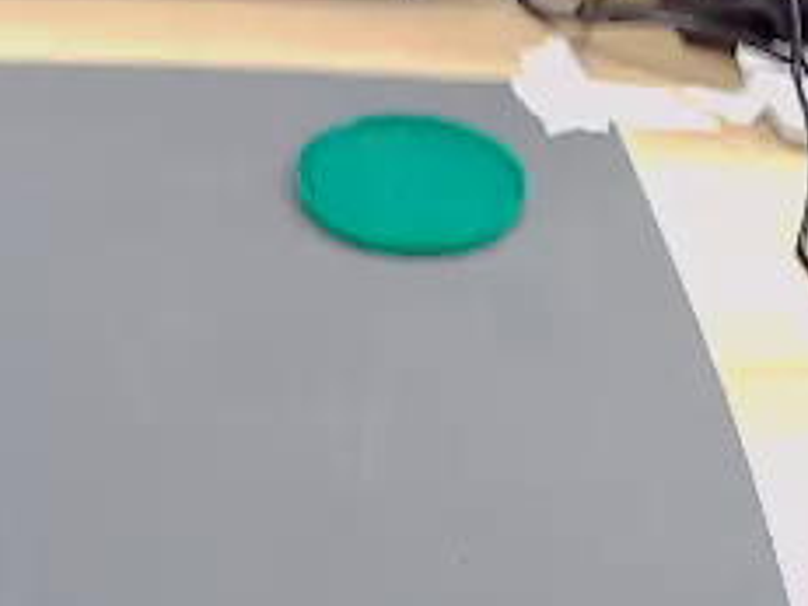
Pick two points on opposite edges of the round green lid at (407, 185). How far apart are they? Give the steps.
Real size ~ 8.6 cm
Edges: (299, 185), (526, 185)
Apparent size = 526 - 299 = 227 px
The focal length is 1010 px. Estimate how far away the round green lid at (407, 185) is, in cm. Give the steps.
Depth = focal length * real size / apparent size = 1010 * 8.6 / 227 = 38.3 cm
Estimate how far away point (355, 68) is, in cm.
46.3
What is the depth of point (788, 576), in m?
0.227
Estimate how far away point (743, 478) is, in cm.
26.0
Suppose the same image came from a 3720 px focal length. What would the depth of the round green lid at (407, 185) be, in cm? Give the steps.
Depth = focal length * real size / apparent size = 3720 * 8.6 / 227 = 140.9 cm
